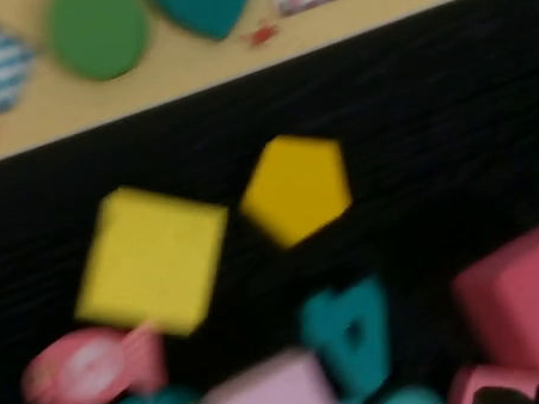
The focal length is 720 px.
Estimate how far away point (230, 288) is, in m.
0.252
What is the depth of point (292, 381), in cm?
22.1
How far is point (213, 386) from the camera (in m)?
0.249
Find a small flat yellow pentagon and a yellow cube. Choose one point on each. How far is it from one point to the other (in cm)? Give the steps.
Small flat yellow pentagon: pixel (298, 187), depth: about 25.0 cm
Yellow cube: pixel (151, 262), depth: about 23.2 cm
Gap across the image: about 5.5 cm
Depth gap = 25.0 - 23.2 = 1.8 cm
Distance = sqrt(gap across the image^2 + depth gap^2) = sqrt(5.5^2 + 1.8^2) = 5.8 cm
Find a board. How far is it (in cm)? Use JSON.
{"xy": [163, 68], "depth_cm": 25.5}
